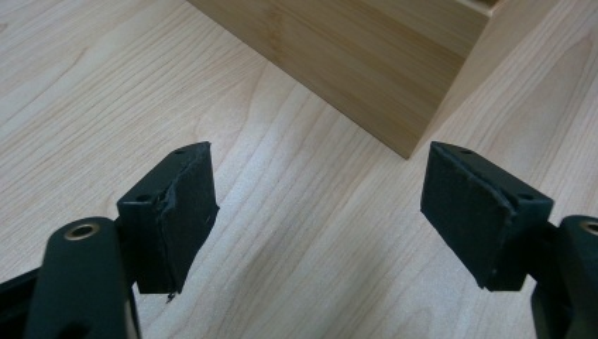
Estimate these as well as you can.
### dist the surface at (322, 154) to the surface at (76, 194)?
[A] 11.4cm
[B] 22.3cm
[A] 11.4cm

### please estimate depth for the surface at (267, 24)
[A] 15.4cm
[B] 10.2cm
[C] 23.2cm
[A] 15.4cm

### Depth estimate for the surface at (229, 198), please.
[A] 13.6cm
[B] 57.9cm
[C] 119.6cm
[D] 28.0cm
[A] 13.6cm

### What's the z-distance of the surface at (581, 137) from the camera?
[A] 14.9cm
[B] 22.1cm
[A] 14.9cm

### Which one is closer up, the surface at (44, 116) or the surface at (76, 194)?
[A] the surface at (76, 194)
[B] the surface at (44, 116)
[A] the surface at (76, 194)

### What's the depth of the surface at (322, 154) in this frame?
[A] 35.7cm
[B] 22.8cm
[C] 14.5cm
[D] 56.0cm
[C] 14.5cm

